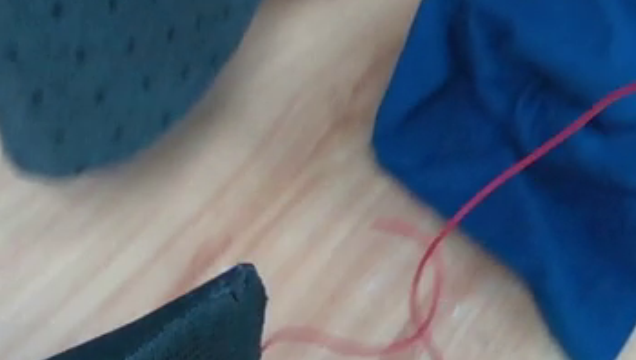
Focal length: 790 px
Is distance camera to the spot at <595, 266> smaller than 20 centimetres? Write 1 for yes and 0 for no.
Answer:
0
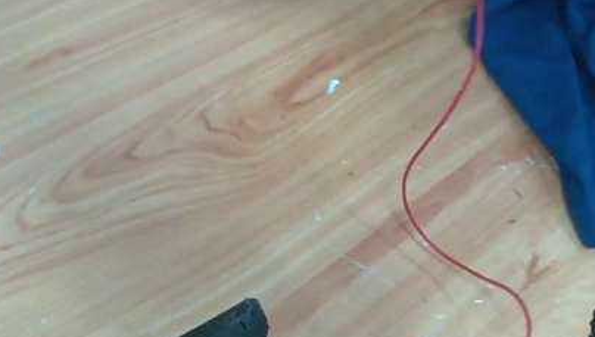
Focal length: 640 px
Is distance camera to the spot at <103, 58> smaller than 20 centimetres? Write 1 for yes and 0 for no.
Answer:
0
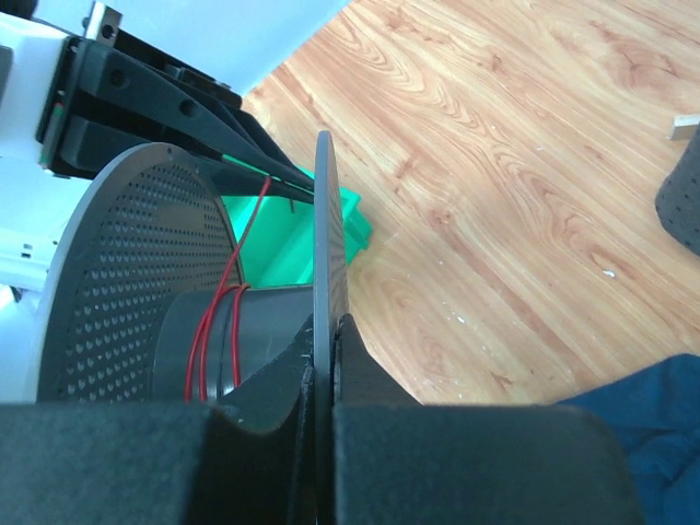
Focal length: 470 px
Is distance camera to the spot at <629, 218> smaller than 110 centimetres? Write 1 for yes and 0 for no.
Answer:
1
